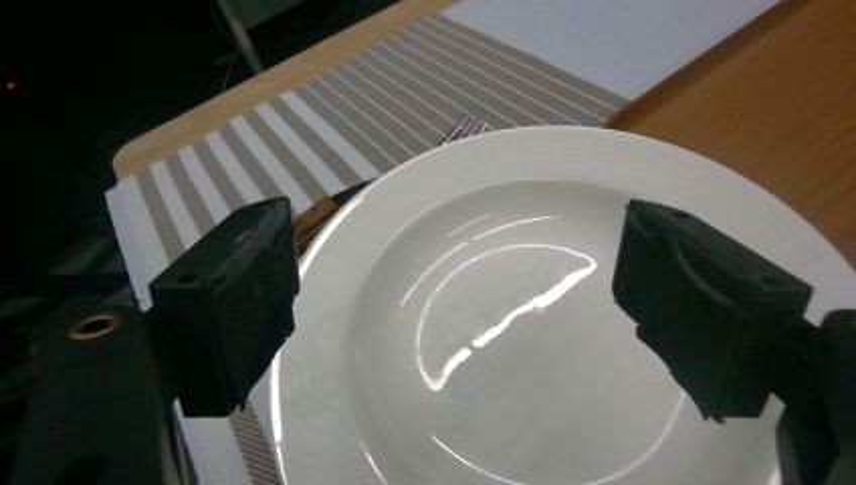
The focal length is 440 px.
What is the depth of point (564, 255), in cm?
20.4
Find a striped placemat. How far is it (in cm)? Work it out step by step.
Pixel: (344, 128)
Endpoints: (117, 229), (539, 61)
Size in the image = sqrt((539 - 117)**2 + (229 - 61)**2) = 454 px
Actual size ~ 32.2 cm
Depth = focal length * actual size / size in the image = 440 * 32.2 / 454 = 31.2 cm
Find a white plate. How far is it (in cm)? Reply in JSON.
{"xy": [467, 372], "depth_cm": 17.8}
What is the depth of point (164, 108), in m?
1.456
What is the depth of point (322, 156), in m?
0.300
